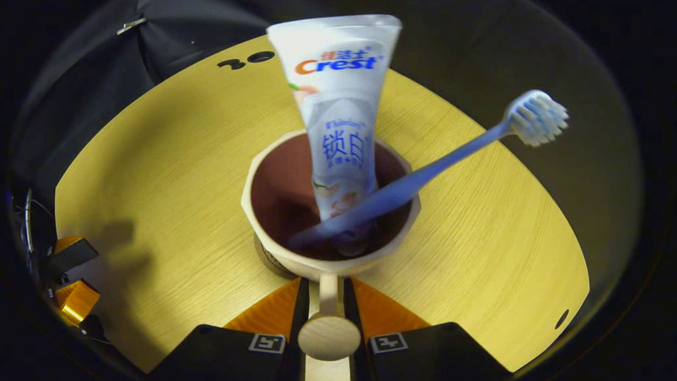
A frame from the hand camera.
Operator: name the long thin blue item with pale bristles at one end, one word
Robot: toothbrush
Operator: is the spot at pixel 411,114 behind the round knob at 329,337 depth-wise
Robot: yes
Operator: Which is more close to camera, the spot at pixel 487,89 or the spot at pixel 272,322?
Robot: the spot at pixel 272,322
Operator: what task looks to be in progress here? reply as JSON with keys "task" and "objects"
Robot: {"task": "handling a cup that holds toothbrushing items", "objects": ["cup", "toothpaste tube", "toothbrush"]}
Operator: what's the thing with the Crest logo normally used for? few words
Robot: cleaning teeth
